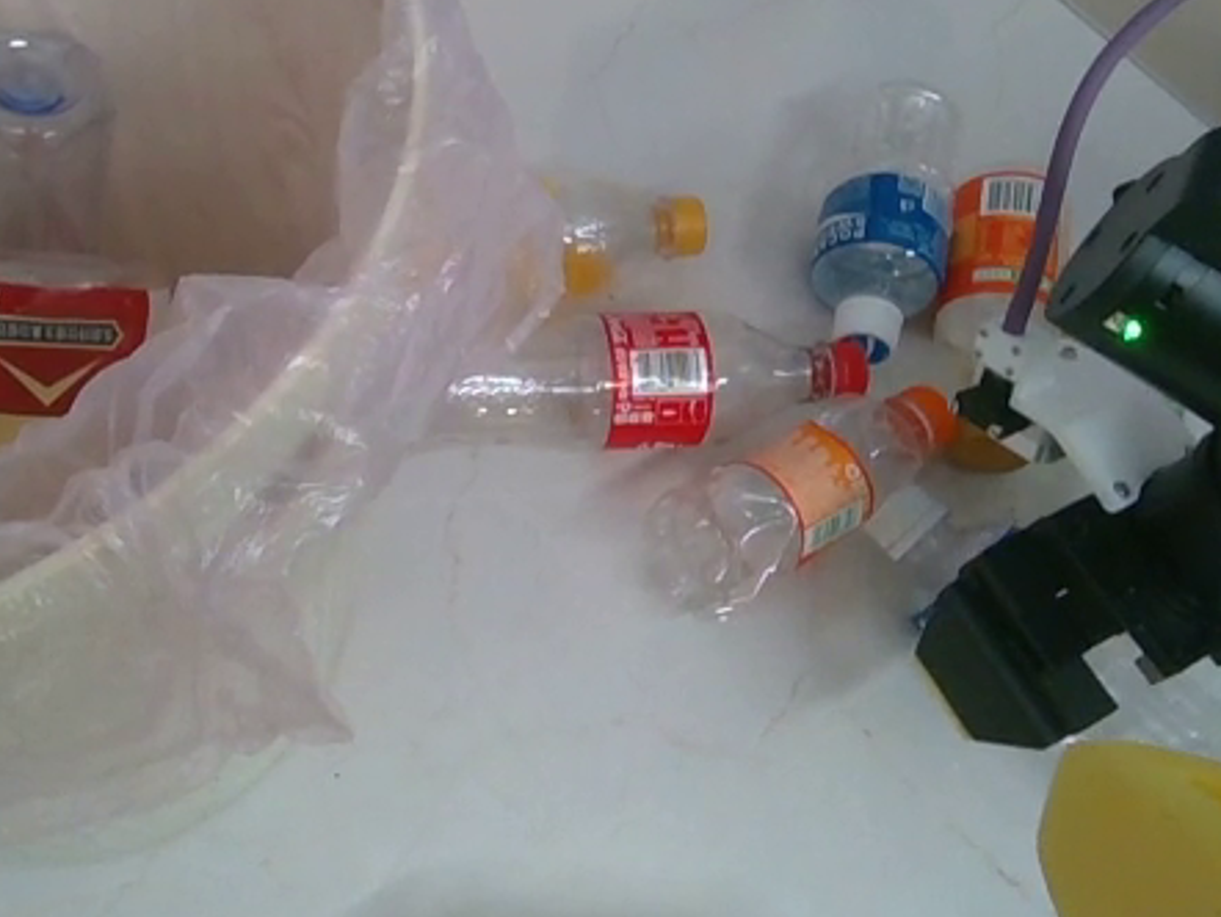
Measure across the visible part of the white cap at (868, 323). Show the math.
Actual size ≈ 3.2 cm
Endpoints: (838, 305), (897, 341)
Size in pixels = √((897 − 838)² + (341 − 305)²) = 69 px
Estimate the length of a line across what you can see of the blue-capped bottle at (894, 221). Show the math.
Actual size ≈ 6.1 cm
Endpoints: (820, 212), (949, 229)
Size in pixels = √((949 − 820)² + (229 − 212)²) = 130 px
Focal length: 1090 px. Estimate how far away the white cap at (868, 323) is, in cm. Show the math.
Depth = focal length × actual size / size in pixels = 1090 × 3.2 / 69 = 50.6 cm
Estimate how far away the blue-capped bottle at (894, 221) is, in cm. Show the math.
Depth = focal length × actual size / size in pixels = 1090 × 6.1 / 130 = 51.1 cm
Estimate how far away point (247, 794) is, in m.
0.422
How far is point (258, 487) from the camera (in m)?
0.166
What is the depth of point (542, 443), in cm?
49.9
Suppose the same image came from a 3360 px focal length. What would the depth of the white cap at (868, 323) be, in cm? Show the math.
Depth = focal length × actual size / size in pixels = 3360 × 3.2 / 69 = 155.8 cm
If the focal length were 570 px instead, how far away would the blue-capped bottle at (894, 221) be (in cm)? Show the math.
Depth = focal length × actual size / size in pixels = 570 × 6.1 / 130 = 26.7 cm
